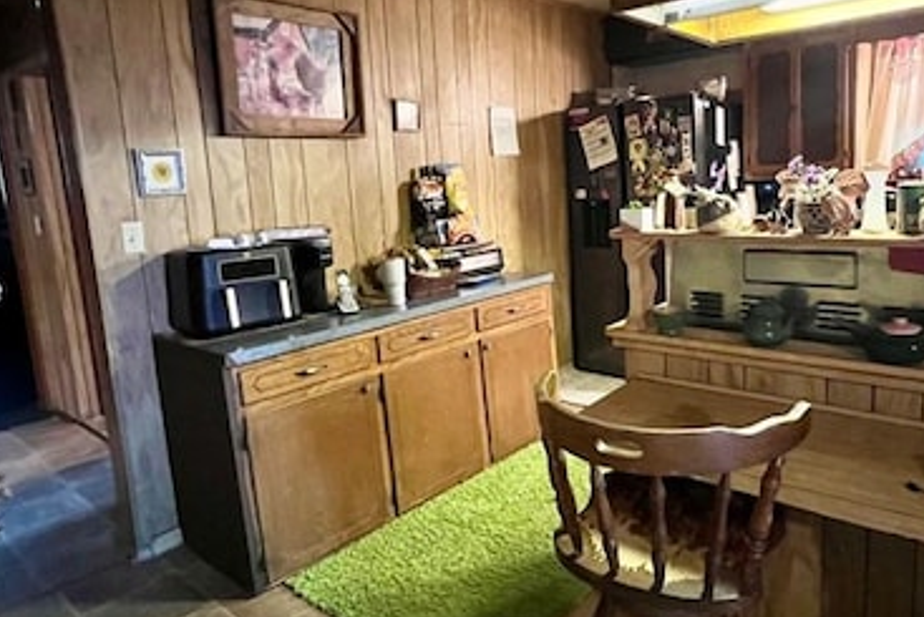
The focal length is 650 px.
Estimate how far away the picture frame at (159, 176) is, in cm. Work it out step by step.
Opposite edges: (134, 173), (186, 173)
Physical size ≈ 20.0 cm
Apparent size = 186 - 134 = 52 px
Depth = focal length × physical size / apparent size = 650 × 20.0 / 52 = 250.0 cm
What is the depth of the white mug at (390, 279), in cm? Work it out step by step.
Opposite edges: (394, 256), (395, 308)
Physical size ≈ 23.6 cm
Apparent size = √((395 - 394)² + (308 - 256)²) = 52 px
Depth = focal length × physical size / apparent size = 650 × 23.6 / 52 = 295.0 cm
